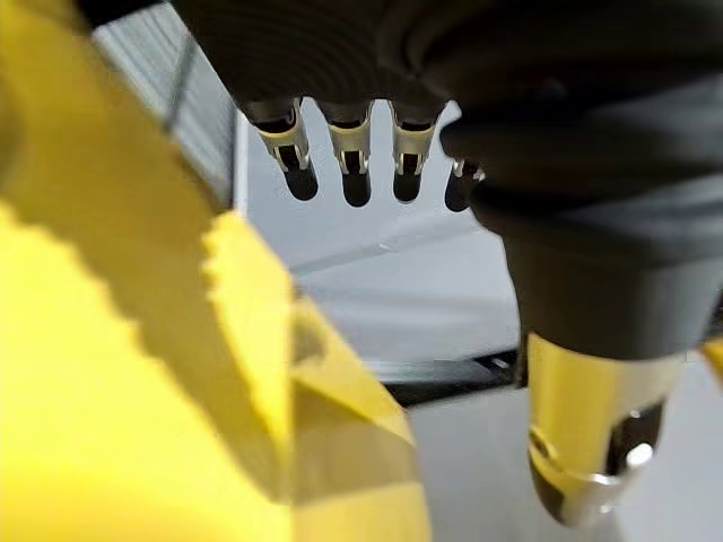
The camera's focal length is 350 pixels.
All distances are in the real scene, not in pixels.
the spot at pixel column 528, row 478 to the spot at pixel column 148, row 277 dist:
0.71 m
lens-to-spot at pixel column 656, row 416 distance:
0.07 m
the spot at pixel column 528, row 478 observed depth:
0.63 m
